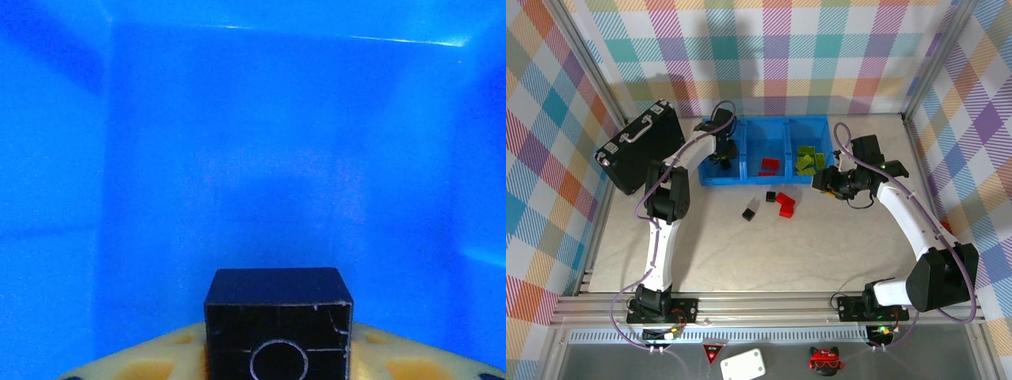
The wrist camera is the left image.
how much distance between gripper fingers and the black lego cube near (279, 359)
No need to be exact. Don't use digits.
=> sixteen millimetres
